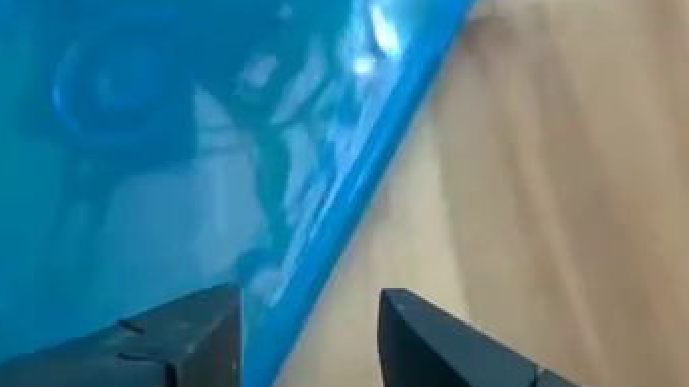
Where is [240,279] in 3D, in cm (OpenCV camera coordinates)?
(-2.2, 1.8, 13.9)

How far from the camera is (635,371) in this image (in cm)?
12.7

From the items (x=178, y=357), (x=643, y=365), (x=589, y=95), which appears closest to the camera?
(x=178, y=357)

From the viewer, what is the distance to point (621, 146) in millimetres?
142

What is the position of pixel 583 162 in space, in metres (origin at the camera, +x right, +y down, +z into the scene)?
(0.048, -0.006, 0.142)

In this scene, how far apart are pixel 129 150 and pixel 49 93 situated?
0.109 feet

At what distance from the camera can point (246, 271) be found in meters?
0.139

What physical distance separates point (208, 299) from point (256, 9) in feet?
0.284

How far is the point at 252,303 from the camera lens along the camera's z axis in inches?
5.50

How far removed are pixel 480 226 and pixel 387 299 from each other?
4.7cm

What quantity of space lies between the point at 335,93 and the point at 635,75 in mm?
63

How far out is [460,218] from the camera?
14.3cm

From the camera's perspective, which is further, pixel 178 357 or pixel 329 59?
pixel 329 59

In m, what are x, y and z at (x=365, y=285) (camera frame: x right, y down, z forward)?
(0.004, 0.020, 0.142)

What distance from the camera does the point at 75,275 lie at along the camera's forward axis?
0.146 meters

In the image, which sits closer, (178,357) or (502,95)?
(178,357)

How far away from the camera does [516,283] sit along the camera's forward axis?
136 mm

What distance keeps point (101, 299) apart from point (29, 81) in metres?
0.069

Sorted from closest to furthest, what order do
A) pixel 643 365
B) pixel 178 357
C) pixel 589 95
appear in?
1. pixel 178 357
2. pixel 643 365
3. pixel 589 95

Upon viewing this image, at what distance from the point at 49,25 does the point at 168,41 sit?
0.133ft

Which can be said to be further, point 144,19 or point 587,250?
point 144,19

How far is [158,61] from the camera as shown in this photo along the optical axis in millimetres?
162

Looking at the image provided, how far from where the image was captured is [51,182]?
0.157 metres
